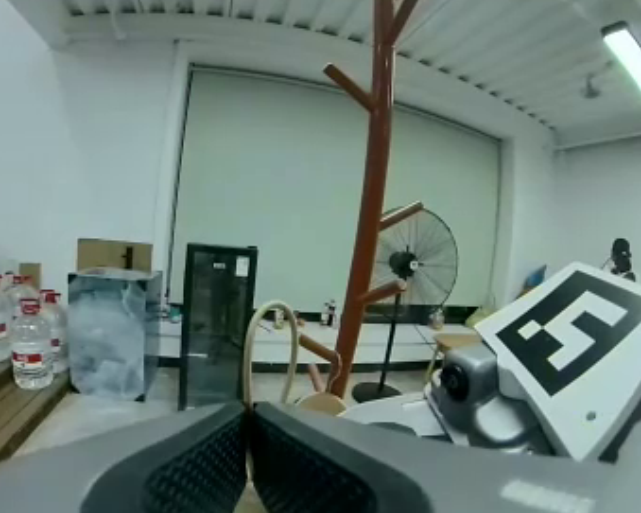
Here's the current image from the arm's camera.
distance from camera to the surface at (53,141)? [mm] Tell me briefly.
Measured from the camera, the surface at (53,141) is 1486 mm away.
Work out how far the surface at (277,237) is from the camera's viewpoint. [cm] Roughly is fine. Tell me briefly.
Measured from the camera, the surface at (277,237) is 237 cm away.
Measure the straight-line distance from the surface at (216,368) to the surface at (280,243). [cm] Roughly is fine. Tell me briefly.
The estimated distance from the surface at (280,243) to the surface at (216,368) is 122 cm.
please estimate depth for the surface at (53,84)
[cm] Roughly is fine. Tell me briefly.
The surface at (53,84) has a depth from the camera of 143 cm.
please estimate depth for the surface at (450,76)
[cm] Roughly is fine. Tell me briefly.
Looking through the camera, the surface at (450,76) is about 262 cm away.
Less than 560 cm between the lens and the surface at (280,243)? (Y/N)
Y
